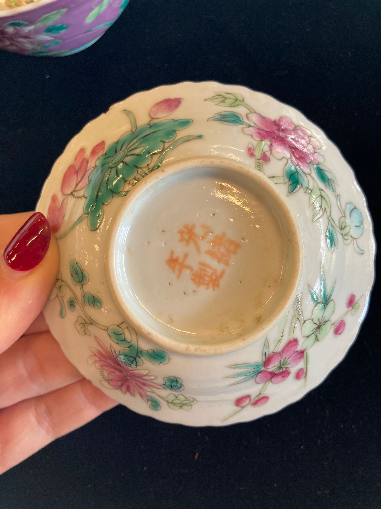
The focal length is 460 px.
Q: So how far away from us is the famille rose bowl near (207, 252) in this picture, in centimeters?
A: 12.6 centimeters
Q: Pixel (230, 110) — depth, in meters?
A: 0.131 meters
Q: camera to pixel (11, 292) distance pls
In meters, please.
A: 0.142 meters
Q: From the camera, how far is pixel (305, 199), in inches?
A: 5.0 inches
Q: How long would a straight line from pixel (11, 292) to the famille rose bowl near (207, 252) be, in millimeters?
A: 63 millimeters
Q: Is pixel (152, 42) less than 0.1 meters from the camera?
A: no
